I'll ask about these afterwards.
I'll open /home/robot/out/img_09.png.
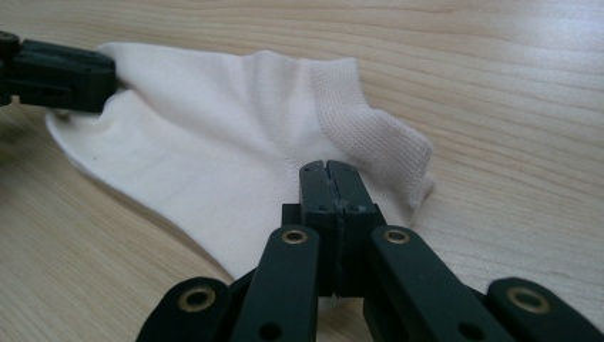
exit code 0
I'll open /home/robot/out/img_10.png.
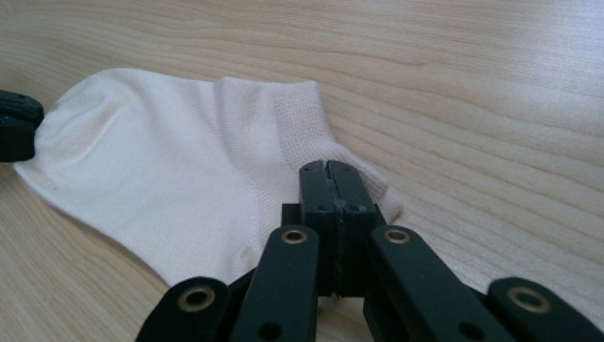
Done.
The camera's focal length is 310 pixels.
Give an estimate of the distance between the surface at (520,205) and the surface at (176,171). 0.126 meters.
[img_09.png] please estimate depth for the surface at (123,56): 0.168 meters.
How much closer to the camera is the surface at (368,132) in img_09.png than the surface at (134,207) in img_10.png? 0.028 meters.
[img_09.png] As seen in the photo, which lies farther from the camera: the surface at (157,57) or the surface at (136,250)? The surface at (157,57).
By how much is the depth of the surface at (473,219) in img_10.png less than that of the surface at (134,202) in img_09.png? 0.031 meters.
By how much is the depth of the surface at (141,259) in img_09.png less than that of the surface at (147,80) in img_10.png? 0.045 meters.
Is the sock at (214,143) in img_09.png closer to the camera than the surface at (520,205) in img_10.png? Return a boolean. False
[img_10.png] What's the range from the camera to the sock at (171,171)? 0.128 meters.
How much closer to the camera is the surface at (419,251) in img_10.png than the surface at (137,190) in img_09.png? 0.062 meters.
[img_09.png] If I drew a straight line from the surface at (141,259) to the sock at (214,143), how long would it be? 0.055 meters.
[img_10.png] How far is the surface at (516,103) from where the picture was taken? 0.121 meters.
